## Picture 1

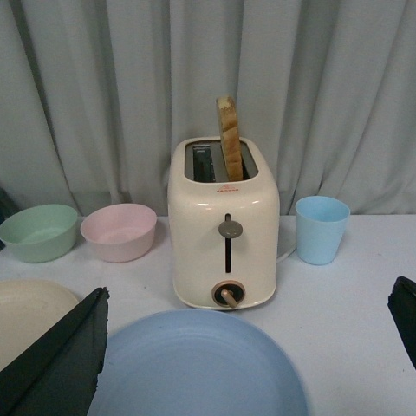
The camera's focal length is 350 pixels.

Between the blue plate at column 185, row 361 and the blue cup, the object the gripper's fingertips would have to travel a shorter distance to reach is the blue plate.
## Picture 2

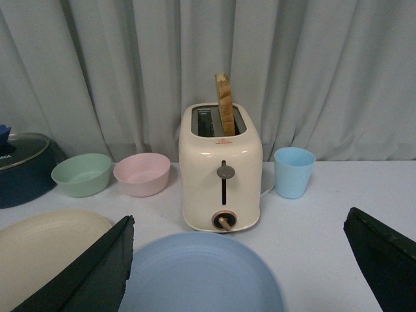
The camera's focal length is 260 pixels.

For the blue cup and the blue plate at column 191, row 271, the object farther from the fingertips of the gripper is the blue cup.
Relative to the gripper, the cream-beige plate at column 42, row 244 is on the left.
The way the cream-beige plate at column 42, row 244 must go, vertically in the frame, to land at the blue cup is up.
